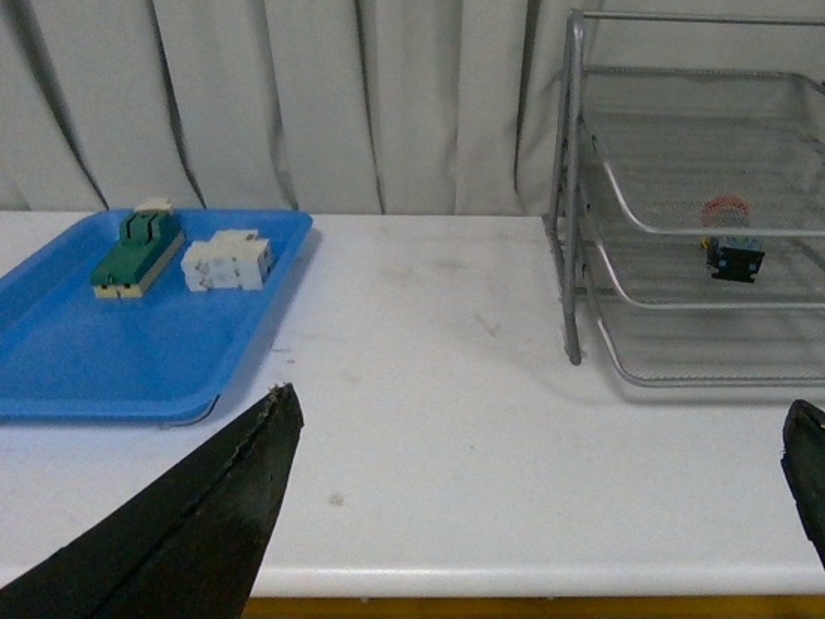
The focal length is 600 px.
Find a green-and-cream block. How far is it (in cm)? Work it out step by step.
Location: (132, 253)
Endpoints: (104, 298), (170, 209)
Apparent size = √((170 − 104)² + (298 − 209)²) = 111 px
Actual size ≈ 11.8 cm
Depth = focal length × actual size / apparent size = 600 × 11.8 / 111 = 63.8 cm
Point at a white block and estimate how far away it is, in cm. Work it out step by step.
Location: (226, 262)
Endpoints: (181, 260), (272, 260)
Apparent size = 272 − 181 = 91 px
Actual size ≈ 8.6 cm
Depth = focal length × actual size / apparent size = 600 × 8.6 / 91 = 56.7 cm
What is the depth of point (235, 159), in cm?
70.0
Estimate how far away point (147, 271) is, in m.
0.598
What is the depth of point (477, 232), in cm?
73.0
